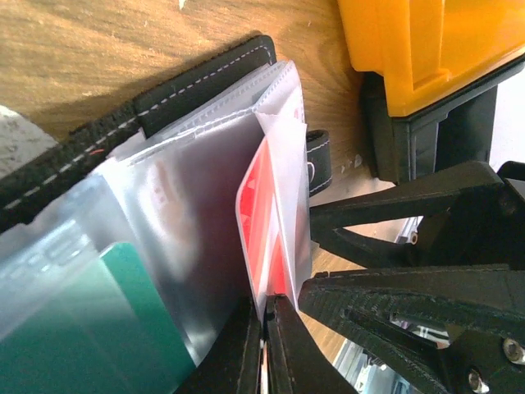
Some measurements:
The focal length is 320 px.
**Compute the distance along the gripper's forward axis from the finger tips to the orange bin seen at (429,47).**
Estimated 3.1 inches.

**What's the range from the camera to the teal credit card?**
Roughly 2.1 inches.

**Tell me whether the hand should shift up or down, as the wrist camera sees it, to point at the orange bin.**
Go up.

**left or right of the gripper, the orange bin?**
My answer: right.

